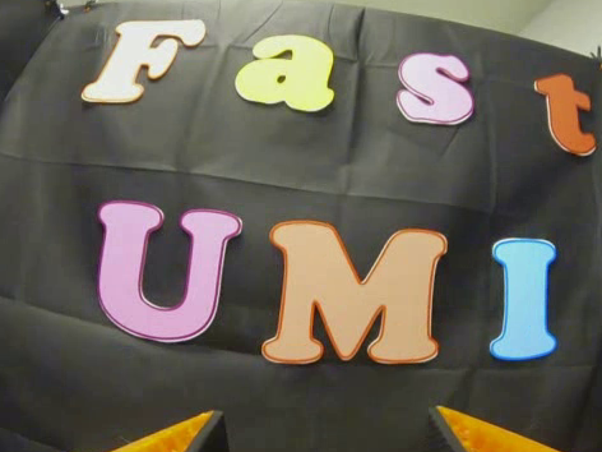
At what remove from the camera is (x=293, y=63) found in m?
0.870

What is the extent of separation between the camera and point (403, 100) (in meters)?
0.827

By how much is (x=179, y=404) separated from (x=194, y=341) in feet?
0.474

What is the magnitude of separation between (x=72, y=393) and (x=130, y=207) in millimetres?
457

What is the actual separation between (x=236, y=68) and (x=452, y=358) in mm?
846

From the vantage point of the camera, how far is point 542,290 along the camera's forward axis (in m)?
0.687

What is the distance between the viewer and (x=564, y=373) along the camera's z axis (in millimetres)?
631

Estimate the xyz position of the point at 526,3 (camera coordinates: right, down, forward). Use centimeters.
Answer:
(130.8, -149.8, 177.0)

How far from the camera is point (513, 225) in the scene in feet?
2.422

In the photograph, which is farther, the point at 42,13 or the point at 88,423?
the point at 42,13

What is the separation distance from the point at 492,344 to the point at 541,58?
0.848 metres

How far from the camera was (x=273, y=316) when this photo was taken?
70.9 cm

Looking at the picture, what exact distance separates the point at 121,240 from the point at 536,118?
0.967 meters

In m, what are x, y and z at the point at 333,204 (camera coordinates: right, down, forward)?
(0.061, -0.045, 0.759)

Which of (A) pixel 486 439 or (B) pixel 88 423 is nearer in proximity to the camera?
(A) pixel 486 439

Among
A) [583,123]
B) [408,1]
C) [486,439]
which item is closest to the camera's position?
[486,439]

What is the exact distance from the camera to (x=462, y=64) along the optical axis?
85.4cm

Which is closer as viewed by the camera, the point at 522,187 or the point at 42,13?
the point at 522,187

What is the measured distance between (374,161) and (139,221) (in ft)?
1.604

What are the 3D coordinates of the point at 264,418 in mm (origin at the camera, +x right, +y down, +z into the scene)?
(-71, 397, 660)

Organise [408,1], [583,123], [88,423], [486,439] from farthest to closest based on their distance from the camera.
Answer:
[408,1]
[583,123]
[88,423]
[486,439]

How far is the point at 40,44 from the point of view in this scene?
2.961 feet

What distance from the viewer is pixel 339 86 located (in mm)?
847
